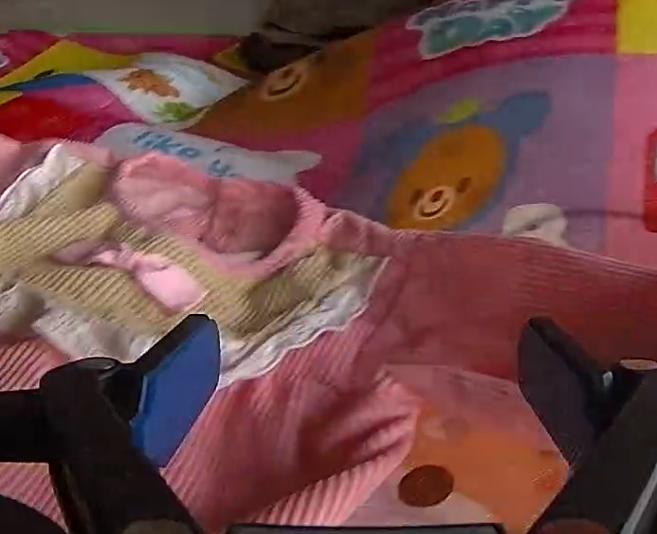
Locate the pink garment and estimate the distance from the camera (inches). Format: JSON
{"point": [452, 281], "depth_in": 13.4}

Find a colourful patchwork play mat and give the pixel. Format: JSON
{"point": [547, 110]}

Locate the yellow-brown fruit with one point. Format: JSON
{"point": null}

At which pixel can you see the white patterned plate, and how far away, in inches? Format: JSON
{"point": null, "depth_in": null}

